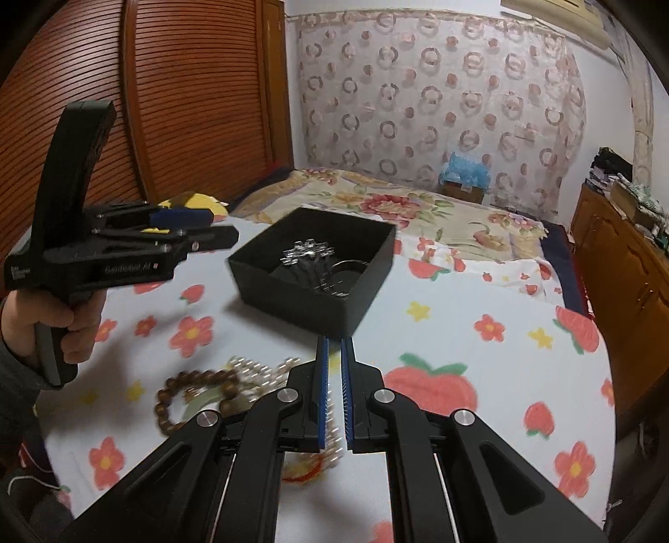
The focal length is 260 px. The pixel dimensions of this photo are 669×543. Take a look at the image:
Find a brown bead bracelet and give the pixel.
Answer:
(184, 393)

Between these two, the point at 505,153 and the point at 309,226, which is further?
the point at 505,153

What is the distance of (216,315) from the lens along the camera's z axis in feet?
0.835

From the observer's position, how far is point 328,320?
20.7 centimetres

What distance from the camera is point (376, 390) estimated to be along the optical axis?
3.22 inches

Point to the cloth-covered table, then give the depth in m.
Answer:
(481,368), 0.188 m

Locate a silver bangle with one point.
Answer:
(347, 267)

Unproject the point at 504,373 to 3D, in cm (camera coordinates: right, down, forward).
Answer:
(15.1, 8.1, 18.0)

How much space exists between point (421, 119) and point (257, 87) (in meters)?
1.226

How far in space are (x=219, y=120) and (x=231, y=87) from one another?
0.181 m

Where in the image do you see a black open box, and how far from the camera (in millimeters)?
(293, 288), 203 millimeters

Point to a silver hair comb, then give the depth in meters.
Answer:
[307,253], 0.312 meters

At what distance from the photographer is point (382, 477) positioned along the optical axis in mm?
132

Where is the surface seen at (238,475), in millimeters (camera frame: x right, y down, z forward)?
(-23, 46, 45)

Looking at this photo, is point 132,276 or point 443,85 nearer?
point 132,276

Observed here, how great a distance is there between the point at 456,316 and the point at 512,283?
0.570 meters

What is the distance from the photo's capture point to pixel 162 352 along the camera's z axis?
21.5 centimetres

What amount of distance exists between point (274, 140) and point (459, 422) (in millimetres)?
1467

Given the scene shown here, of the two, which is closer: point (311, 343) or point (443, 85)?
point (311, 343)

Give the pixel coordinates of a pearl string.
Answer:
(255, 372)

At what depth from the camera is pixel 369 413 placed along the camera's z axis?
7.6cm

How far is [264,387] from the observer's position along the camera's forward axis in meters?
0.173

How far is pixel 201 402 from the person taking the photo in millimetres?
177
